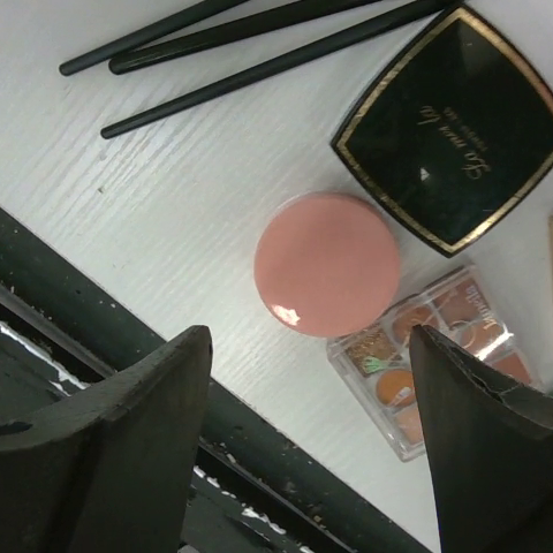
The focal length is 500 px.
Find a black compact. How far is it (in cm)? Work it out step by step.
Location: (457, 133)
Opposite edges: (381, 205), (526, 61)
Size in pixels = sqrt((526 - 381)^2 + (205 - 61)^2) = 204 px
Actual size: about 6.6 cm
Distance from the camera = focal length * actual size / size in pixels = 500 * 6.6 / 204 = 16.2 cm
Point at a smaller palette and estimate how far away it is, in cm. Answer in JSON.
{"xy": [451, 308], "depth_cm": 20.2}
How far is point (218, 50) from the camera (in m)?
0.175
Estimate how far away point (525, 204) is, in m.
0.193
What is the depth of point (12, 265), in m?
0.206
